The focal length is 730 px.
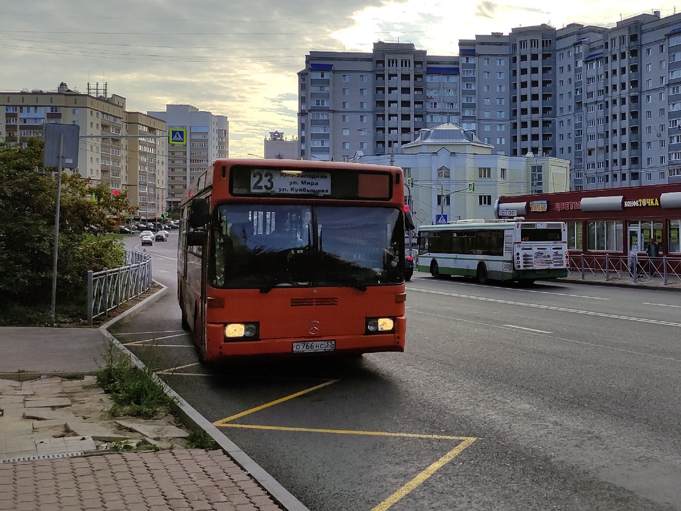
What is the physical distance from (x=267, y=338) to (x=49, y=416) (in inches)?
101

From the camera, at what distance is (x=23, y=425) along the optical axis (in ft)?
20.9

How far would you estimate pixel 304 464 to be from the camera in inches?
223

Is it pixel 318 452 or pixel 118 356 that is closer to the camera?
pixel 318 452

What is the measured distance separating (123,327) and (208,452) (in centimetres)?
969

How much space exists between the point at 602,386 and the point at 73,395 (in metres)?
5.97

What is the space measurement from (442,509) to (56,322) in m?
11.3

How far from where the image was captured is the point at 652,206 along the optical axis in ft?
112

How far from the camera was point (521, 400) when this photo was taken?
7.79 metres

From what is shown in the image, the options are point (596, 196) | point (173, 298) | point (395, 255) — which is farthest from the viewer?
point (596, 196)

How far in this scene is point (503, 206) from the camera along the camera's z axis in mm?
46250

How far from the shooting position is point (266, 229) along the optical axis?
28.4ft

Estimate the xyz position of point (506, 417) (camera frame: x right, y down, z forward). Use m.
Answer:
(1.61, 1.57, 7.06)

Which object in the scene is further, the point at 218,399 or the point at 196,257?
the point at 196,257

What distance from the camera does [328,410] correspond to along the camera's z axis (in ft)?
24.5

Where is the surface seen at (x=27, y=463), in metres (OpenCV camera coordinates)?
(-2.26, 1.50, 5.26)

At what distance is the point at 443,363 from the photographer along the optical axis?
1027 centimetres

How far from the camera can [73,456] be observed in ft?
18.0

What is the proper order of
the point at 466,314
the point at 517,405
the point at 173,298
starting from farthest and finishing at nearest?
the point at 173,298, the point at 466,314, the point at 517,405

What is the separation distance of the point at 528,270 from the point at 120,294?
1663 cm

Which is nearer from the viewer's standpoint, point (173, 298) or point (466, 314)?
point (466, 314)

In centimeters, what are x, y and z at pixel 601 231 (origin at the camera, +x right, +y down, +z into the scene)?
(1346, -122, 3753)

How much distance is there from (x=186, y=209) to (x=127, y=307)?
17.8ft
